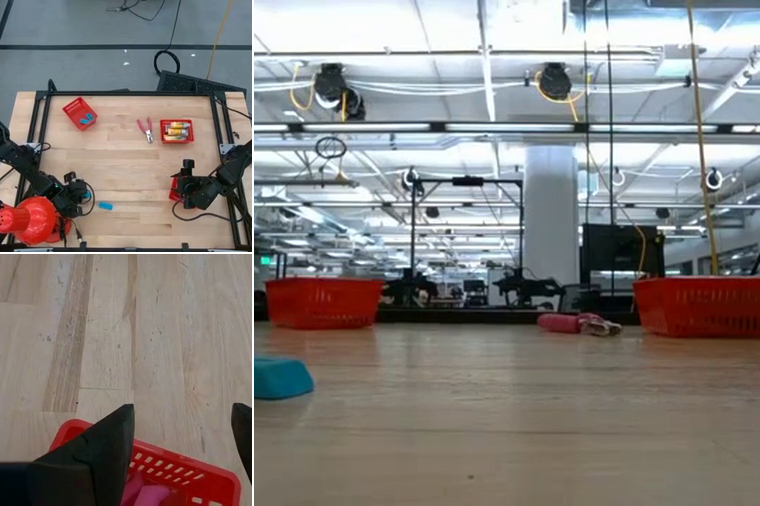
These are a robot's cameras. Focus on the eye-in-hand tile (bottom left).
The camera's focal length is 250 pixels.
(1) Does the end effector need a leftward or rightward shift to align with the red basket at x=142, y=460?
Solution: left
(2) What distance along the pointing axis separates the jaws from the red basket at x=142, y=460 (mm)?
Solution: 34 mm
